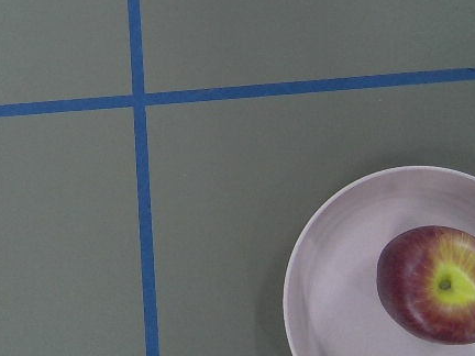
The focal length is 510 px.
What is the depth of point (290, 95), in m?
0.413
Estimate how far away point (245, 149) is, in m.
0.410
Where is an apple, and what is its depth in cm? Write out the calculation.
Location: (440, 280)
Opposite edges: (441, 226), (441, 342)
Size in the image = 342 - 226 = 116 px
Physical size: about 7.2 cm
Depth = focal length * physical size / size in the image = 510 * 7.2 / 116 = 31.7 cm
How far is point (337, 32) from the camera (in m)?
0.418
